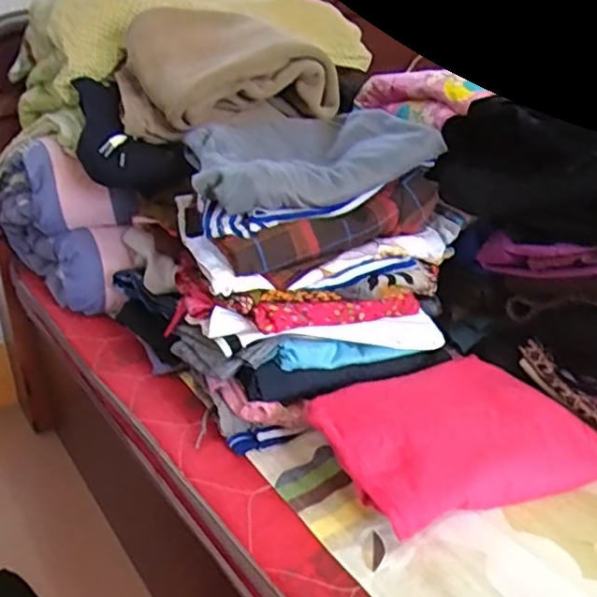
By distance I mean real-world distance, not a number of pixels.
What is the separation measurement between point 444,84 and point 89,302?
0.64m

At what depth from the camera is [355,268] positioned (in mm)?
730

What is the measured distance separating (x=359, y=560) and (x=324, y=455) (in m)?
0.14

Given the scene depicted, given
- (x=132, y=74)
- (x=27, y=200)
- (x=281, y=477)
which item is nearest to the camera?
(x=281, y=477)

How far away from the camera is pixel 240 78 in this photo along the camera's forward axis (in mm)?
832

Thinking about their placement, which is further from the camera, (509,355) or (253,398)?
(509,355)

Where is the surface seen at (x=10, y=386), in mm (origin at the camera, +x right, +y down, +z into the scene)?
(-773, 237, 1719)

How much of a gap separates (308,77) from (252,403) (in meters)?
0.48

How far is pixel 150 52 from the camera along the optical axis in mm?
868

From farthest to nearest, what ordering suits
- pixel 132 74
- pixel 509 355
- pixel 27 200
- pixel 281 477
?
pixel 27 200 → pixel 132 74 → pixel 509 355 → pixel 281 477

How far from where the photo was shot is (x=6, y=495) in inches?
64.10

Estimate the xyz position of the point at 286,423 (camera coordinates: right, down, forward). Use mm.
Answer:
(-12, 134, 687)

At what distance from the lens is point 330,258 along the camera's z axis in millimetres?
723

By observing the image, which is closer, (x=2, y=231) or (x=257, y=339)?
(x=257, y=339)

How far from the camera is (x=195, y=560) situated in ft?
3.46

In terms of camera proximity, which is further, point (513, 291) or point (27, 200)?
point (27, 200)

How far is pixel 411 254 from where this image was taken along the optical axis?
74.6 centimetres

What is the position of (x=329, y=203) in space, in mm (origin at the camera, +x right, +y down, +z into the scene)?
(34, -103, 691)

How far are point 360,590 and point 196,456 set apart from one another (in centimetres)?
25.2

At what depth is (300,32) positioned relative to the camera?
3.847 ft

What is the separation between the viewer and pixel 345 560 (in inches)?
21.14

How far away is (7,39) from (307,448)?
1.23m

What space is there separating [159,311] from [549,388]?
52.5 centimetres
